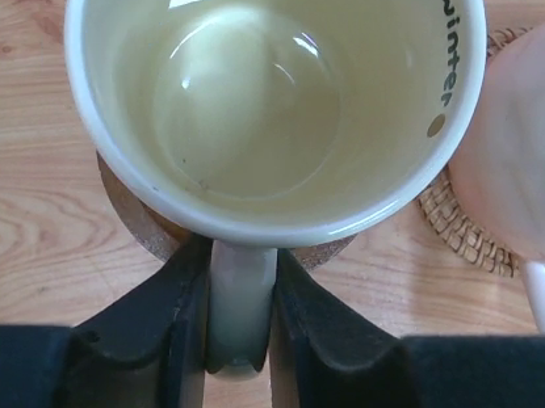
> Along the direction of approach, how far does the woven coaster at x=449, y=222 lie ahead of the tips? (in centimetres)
3.6 cm
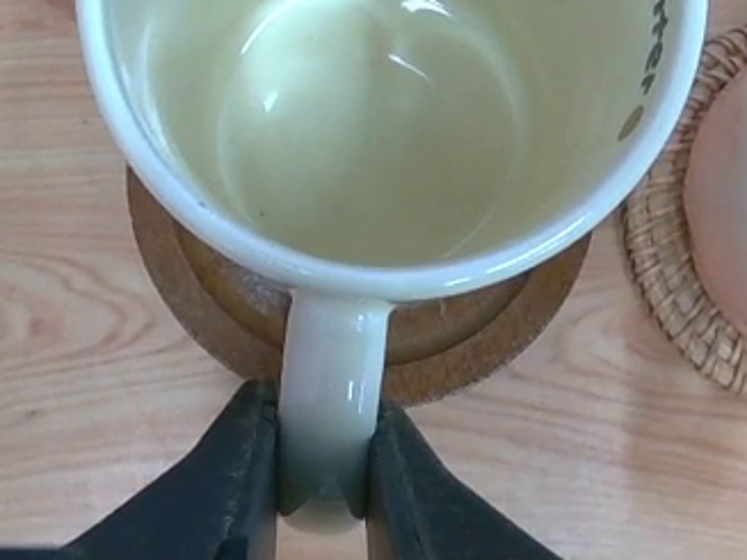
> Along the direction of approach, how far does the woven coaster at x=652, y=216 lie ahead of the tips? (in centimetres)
7.5 cm
